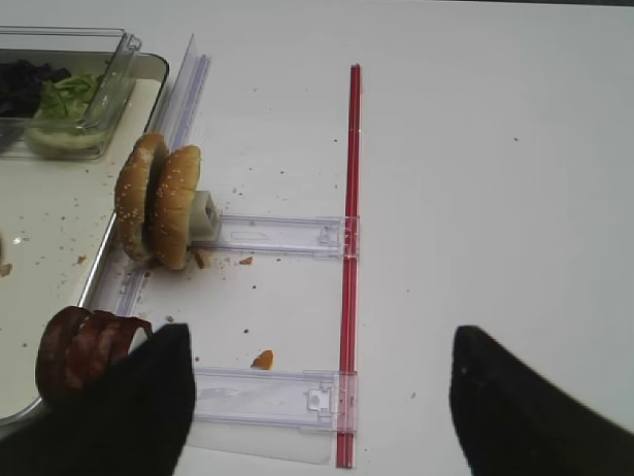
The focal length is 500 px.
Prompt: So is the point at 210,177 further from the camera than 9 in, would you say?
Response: Yes

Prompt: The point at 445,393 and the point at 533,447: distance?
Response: ~10.8 in

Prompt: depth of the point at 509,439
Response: 3.5 in, roughly.

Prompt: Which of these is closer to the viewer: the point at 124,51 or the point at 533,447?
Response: The point at 533,447 is closer.

